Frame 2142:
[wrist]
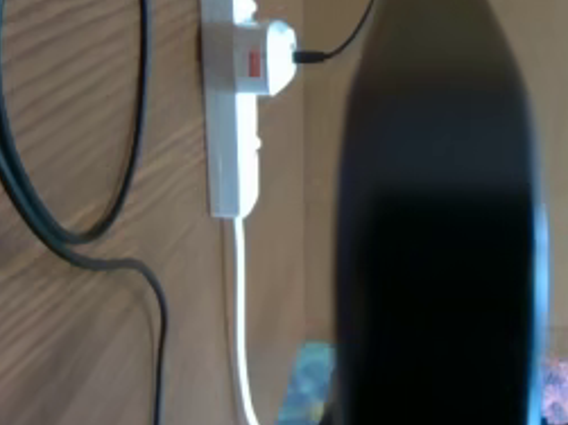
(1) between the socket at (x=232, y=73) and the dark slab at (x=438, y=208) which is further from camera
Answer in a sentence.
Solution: Checking the socket at (x=232, y=73) against the dark slab at (x=438, y=208), the farther from the camera turns out to be the socket.
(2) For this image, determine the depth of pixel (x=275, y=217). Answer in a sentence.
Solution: Along the camera's viewing axis, pixel (x=275, y=217) is 30.9 in out.
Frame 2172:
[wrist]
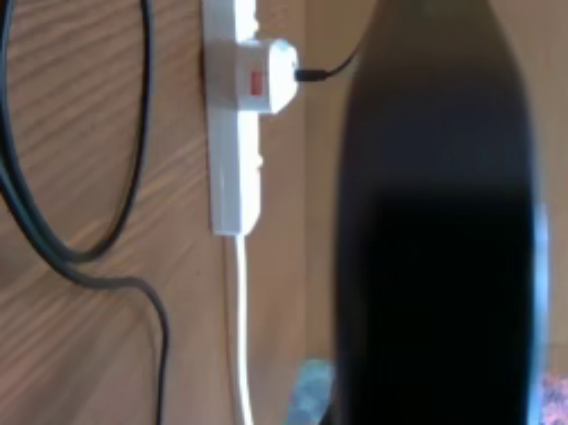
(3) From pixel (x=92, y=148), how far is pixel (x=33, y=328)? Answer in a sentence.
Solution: A string stretched from pixel (x=92, y=148) to pixel (x=33, y=328) would measure 3.5 in.
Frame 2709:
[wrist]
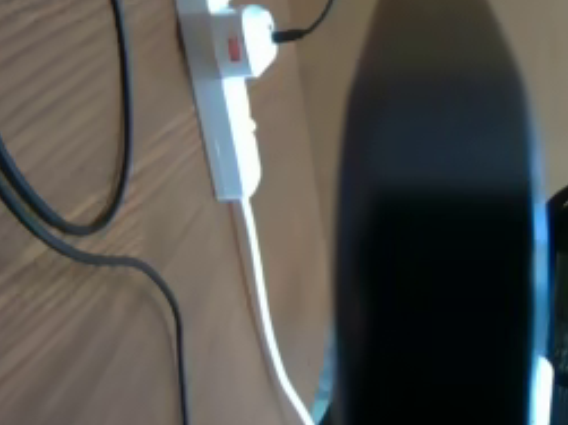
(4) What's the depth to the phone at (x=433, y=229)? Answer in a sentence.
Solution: In this image, the depth of the phone at (x=433, y=229) is roughly 2.1 in.
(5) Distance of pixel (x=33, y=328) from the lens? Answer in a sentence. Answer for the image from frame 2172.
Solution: From the lens, pixel (x=33, y=328) is about 13.4 in away.
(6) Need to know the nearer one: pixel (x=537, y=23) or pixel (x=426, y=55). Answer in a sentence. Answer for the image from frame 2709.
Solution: Pixel (x=537, y=23) and pixel (x=426, y=55) differ in depth, and the closer of them is pixel (x=426, y=55).
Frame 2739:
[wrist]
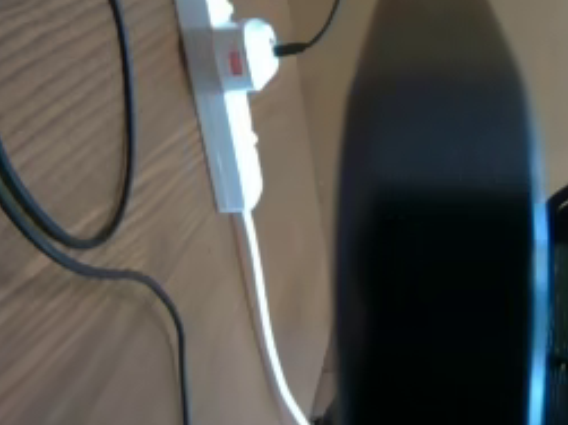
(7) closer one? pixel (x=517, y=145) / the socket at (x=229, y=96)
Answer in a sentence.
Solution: When pixel (x=517, y=145) and the socket at (x=229, y=96) are compared by distance to the camera, the closer is pixel (x=517, y=145).
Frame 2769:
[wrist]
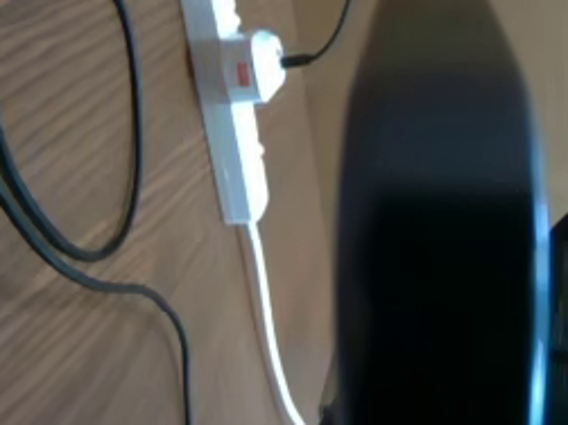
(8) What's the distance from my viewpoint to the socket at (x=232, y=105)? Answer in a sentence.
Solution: The distance between the lens and the socket at (x=232, y=105) is 22.5 in.
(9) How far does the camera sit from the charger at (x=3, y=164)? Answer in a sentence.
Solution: Along the camera's viewing axis, the charger at (x=3, y=164) is 12.9 in out.
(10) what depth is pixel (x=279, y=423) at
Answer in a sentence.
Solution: Pixel (x=279, y=423) has a depth from the camera of 28.5 in.
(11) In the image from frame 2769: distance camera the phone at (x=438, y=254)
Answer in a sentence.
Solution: The distance from the camera to the phone at (x=438, y=254) is 2.1 in.
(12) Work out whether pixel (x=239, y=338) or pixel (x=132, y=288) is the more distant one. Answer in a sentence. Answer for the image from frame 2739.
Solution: Comparing pixel (x=239, y=338) with pixel (x=132, y=288), the object at greater depth is pixel (x=239, y=338).
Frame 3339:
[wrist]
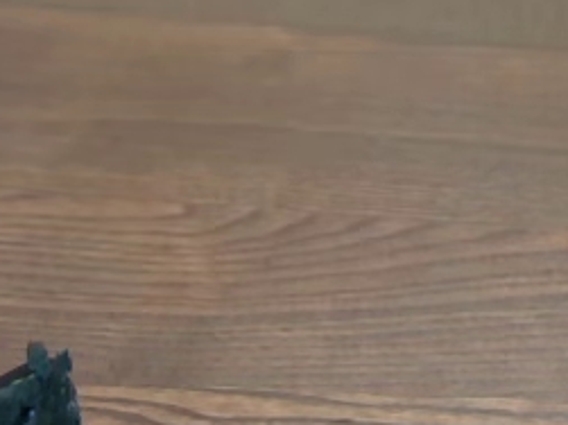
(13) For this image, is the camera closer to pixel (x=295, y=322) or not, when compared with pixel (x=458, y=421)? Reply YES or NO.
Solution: NO
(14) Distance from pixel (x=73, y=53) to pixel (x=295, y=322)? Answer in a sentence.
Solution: In the real scene, pixel (x=295, y=322) and pixel (x=73, y=53) are separated by 12.4 in, point to point.
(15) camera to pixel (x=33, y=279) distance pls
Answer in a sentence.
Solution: The depth of pixel (x=33, y=279) is 14.5 in.
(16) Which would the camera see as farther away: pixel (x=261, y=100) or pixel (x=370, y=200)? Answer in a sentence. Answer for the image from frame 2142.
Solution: Of pixel (x=261, y=100) and pixel (x=370, y=200), the one with the larger depth is pixel (x=261, y=100).
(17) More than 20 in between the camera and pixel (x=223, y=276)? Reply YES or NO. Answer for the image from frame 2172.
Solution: YES
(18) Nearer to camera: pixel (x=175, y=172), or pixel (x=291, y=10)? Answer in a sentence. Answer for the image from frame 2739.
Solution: Comparing pixel (x=175, y=172) with pixel (x=291, y=10), the nearer to the camera is pixel (x=175, y=172).
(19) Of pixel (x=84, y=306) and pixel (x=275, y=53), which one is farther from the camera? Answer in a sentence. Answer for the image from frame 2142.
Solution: Between pixel (x=275, y=53) and pixel (x=84, y=306), the greater distance from the camera belongs to pixel (x=275, y=53).
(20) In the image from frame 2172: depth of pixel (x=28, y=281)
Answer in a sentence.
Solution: Pixel (x=28, y=281) sits 13.1 in from the camera.
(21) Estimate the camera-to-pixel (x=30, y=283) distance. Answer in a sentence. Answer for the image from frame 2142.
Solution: Pixel (x=30, y=283) lies at roughly 13.3 in from the camera.
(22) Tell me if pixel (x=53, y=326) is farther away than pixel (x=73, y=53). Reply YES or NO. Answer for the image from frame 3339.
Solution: NO
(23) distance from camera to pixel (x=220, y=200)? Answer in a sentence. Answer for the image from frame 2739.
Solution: Seen from the camera, pixel (x=220, y=200) lies at a depth of 23.9 in.
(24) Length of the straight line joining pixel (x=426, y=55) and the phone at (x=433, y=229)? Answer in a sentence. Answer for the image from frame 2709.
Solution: The estimated distance from the phone at (x=433, y=229) to pixel (x=426, y=55) is 0.7 in.
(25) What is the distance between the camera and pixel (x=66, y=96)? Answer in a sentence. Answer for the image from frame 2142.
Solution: From where the picture was taken, pixel (x=66, y=96) is about 13.8 in away.
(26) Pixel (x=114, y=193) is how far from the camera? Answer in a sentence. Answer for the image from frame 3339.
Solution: The depth of pixel (x=114, y=193) is 16.6 in.
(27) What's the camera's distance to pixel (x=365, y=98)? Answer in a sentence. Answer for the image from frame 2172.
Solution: Pixel (x=365, y=98) lies at roughly 2.5 in from the camera.
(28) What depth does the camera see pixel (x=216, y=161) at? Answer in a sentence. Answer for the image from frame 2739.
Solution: Pixel (x=216, y=161) sits 23.3 in from the camera.
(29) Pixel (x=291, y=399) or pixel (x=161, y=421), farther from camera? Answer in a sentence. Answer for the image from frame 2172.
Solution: From the camera's viewpoint, the farther of pixel (x=291, y=399) and pixel (x=161, y=421) is pixel (x=291, y=399).
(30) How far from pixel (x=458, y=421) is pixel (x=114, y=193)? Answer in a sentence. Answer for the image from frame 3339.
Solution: From pixel (x=114, y=193) to pixel (x=458, y=421) it is 8.8 in.
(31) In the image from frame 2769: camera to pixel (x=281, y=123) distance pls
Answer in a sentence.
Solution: Pixel (x=281, y=123) has a depth from the camera of 31.6 in.
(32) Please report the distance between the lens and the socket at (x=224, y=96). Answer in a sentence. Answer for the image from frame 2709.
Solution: The camera sees the socket at (x=224, y=96) at a depth of 22.4 in.
